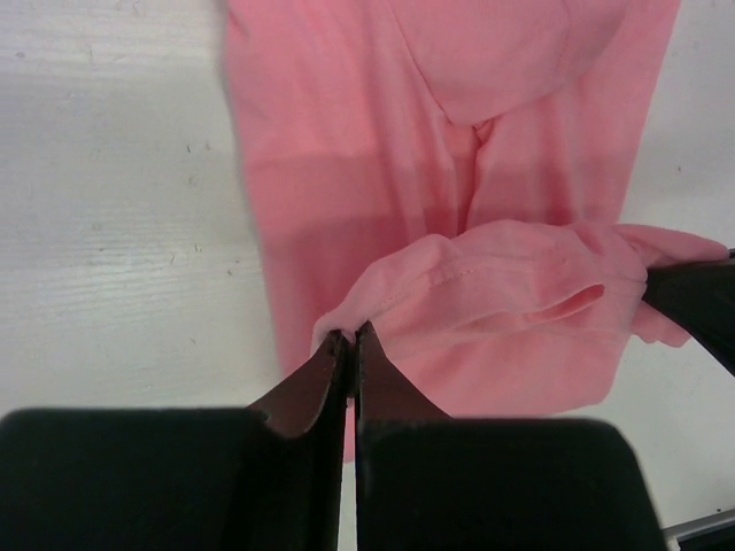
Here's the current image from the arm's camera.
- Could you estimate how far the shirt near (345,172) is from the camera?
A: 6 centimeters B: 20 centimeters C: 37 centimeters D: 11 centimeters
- B
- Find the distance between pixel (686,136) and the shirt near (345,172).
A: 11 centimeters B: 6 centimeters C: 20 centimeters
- C
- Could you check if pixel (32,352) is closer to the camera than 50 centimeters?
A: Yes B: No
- A
